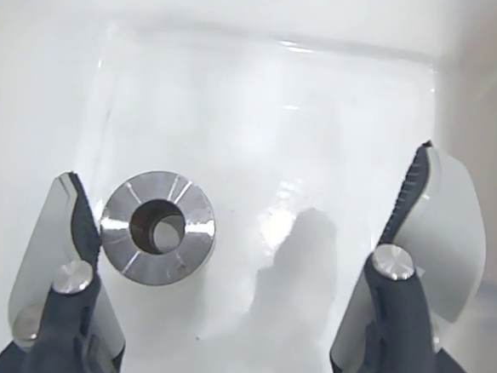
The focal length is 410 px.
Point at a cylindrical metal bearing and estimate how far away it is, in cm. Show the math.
Position in the image: (157, 225)
Edges: (152, 171), (164, 284)
Size in the image = √((164 − 152)² + (284 − 171)²) = 114 px
Real size ≈ 3.8 cm
Distance from the camera = focal length × real size / size in the image = 410 × 3.8 / 114 = 13.7 cm
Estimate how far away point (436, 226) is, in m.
0.091
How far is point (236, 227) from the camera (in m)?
0.187
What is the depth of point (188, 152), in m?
0.194
